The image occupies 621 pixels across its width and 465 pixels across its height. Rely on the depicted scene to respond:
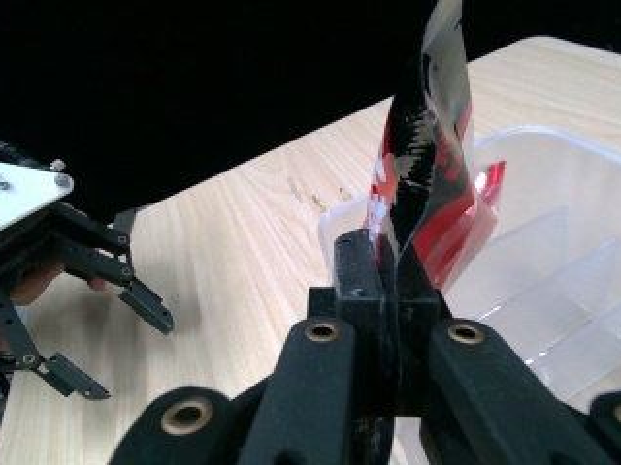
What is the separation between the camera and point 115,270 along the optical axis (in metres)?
0.269

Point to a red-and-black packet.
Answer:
(425, 183)

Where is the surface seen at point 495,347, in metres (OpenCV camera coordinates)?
(0.029, 0.018, 0.065)

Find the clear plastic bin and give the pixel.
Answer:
[596, 194]

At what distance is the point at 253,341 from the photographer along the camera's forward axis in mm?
274

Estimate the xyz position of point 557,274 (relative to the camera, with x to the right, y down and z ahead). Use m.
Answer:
(0.105, 0.018, 0.174)

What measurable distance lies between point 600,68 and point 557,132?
0.916ft

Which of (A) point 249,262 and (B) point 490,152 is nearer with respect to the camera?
(B) point 490,152

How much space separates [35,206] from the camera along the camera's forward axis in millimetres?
212

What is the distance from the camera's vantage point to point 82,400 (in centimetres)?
28.1

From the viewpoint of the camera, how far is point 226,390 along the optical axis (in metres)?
0.254

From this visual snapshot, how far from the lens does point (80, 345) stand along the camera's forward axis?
12.53 inches

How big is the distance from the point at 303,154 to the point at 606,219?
0.291m

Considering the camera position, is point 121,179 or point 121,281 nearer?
point 121,281

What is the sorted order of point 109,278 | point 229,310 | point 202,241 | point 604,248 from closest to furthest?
1. point 604,248
2. point 109,278
3. point 229,310
4. point 202,241

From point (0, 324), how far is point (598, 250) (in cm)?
30.1

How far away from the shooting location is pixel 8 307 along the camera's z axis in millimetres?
236

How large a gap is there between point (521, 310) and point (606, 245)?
0.047 metres

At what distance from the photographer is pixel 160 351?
29.3 centimetres
